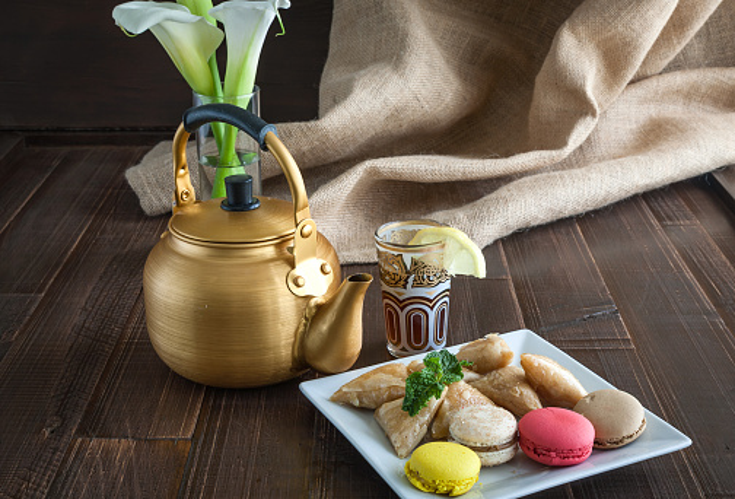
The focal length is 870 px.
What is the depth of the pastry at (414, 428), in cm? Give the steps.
Endpoints: (381, 429), (446, 390)
Real span ≈ 6.3 cm
Span in the image = sqrt((446 - 381)^2 + (429 - 390)^2) = 76 px
Distance from the camera = focal length * real span / span in the image = 870 * 6.3 / 76 = 72.1 cm
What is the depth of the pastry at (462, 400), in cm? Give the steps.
Endpoints: (430, 435), (484, 395)
Real span ≈ 5.7 cm
Span in the image = sqrt((484 - 430)^2 + (435 - 395)^2) = 67 px
Distance from the camera = focal length * real span / span in the image = 870 * 5.7 / 67 = 74.0 cm
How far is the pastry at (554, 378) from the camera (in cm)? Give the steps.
Endpoints: (523, 353), (572, 409)
Real span ≈ 6.6 cm
Span in the image = sqrt((572 - 523)^2 + (409 - 353)^2) = 74 px
Distance from the camera = focal length * real span / span in the image = 870 * 6.6 / 74 = 77.6 cm
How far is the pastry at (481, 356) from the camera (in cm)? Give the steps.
Endpoints: (458, 359), (504, 339)
Real span ≈ 4.6 cm
Span in the image = sqrt((504 - 458)^2 + (359 - 339)^2) = 50 px
Distance from the camera = focal length * real span / span in the image = 870 * 4.6 / 50 = 80.0 cm
